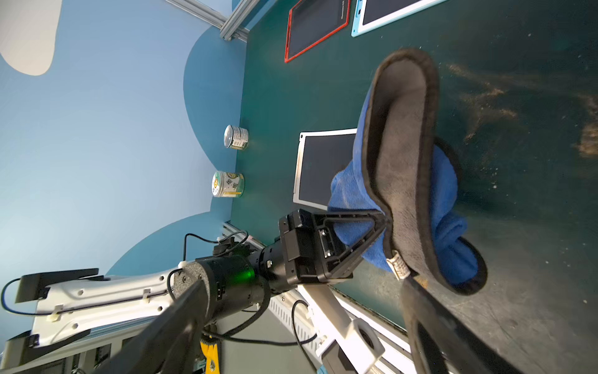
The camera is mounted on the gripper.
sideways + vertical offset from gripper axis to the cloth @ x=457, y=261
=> 5.4 inches to the right; 2.2 inches down
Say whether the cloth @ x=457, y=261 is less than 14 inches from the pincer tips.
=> Yes
